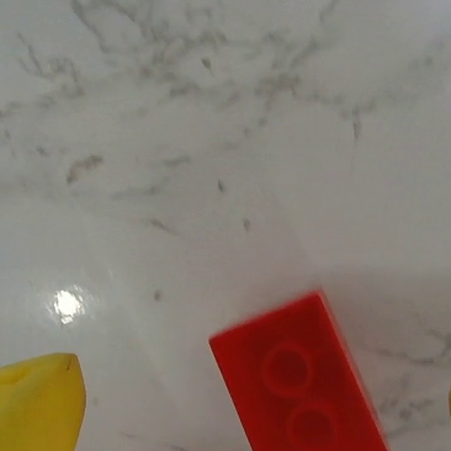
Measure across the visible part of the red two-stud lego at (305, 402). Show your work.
Actual span ≈ 3.2 cm
Opposite edges: (244, 428), (359, 381)
Span in the image = √((359 − 244)² + (428 − 381)²) = 124 px
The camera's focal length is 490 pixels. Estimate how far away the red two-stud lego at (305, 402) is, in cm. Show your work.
Distance = focal length × actual span ÷ span in the image = 490 × 3.2 ÷ 124 = 12.6 cm
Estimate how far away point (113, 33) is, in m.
0.166
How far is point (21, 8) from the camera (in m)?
0.173
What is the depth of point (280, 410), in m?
0.124
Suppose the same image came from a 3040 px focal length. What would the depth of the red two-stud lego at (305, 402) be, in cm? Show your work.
Distance = focal length × actual span ÷ span in the image = 3040 × 3.2 ÷ 124 = 78.5 cm
